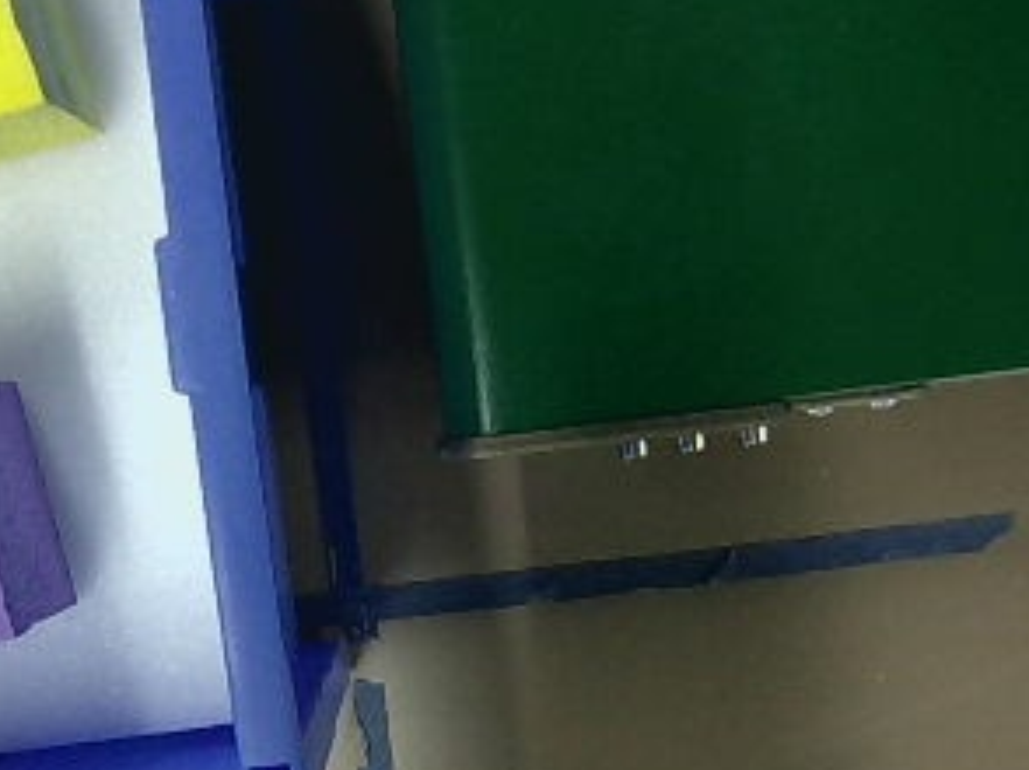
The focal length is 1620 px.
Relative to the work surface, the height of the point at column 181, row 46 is 0.137 m.
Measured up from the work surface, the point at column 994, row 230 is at 0.071 m.
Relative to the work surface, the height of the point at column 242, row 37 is 0.000 m.
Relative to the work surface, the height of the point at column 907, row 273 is 0.071 m.
